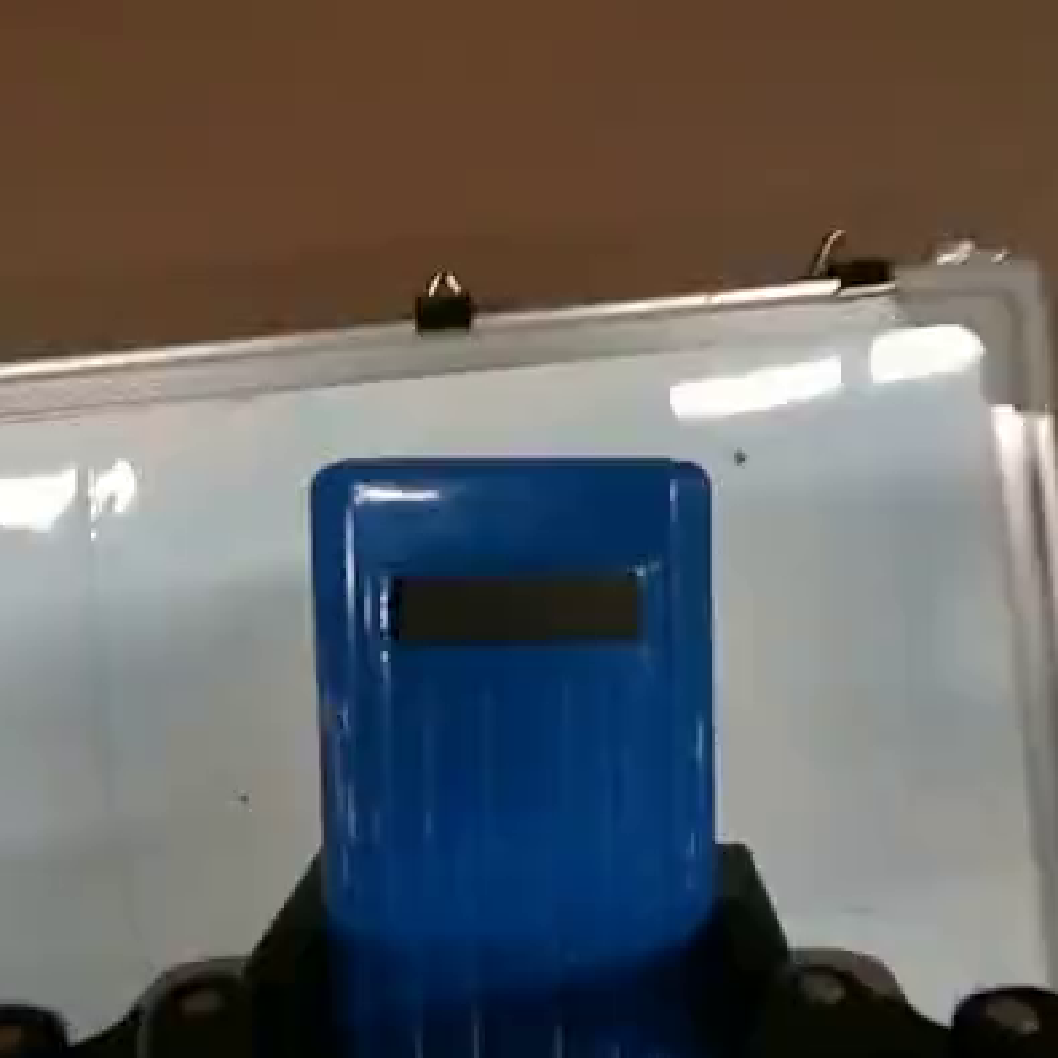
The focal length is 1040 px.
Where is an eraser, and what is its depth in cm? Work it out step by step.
Location: (518, 703)
Endpoints: (321, 810), (715, 802)
Apparent size = √((715 − 321)² + (810 − 802)²) = 394 px
Real size ≈ 4.8 cm
Distance from the camera = focal length × real size / apparent size = 1040 × 4.8 / 394 = 12.7 cm
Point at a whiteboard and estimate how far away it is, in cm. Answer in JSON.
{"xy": [9, 676], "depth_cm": 29.1}
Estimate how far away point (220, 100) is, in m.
0.30
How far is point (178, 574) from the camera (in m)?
0.29
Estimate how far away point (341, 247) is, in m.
0.30
